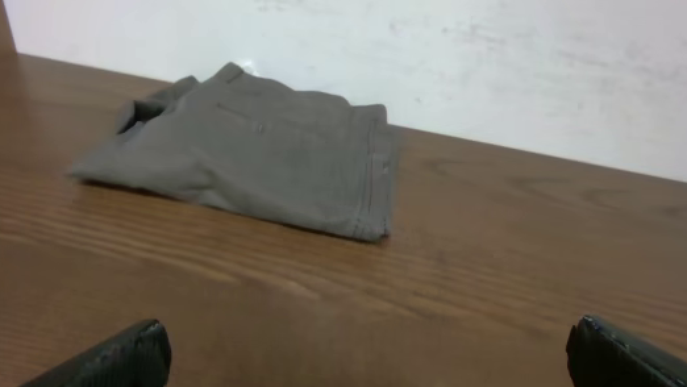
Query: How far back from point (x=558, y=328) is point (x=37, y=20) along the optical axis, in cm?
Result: Point (x=37, y=20) is 28.9 centimetres farther back.
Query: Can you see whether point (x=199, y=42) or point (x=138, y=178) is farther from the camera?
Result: Point (x=199, y=42).
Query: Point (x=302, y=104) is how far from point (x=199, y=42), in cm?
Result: Around 17.8 centimetres.
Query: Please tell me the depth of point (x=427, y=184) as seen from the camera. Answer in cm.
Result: Its depth is about 49.2 centimetres.
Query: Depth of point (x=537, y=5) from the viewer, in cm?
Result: 50.6 centimetres, roughly.
